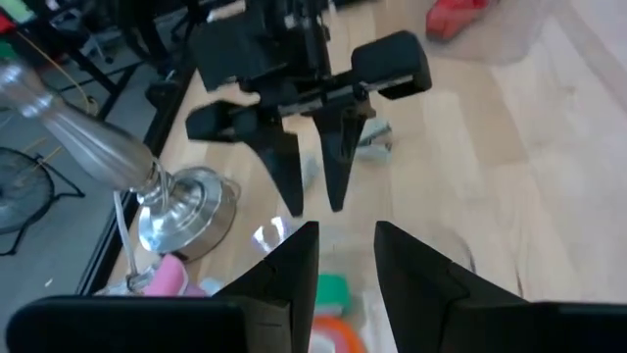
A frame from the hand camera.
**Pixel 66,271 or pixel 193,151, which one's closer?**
pixel 193,151

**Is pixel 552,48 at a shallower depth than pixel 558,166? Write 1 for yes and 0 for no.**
0

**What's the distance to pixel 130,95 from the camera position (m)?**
2.71

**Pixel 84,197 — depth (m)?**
2.08

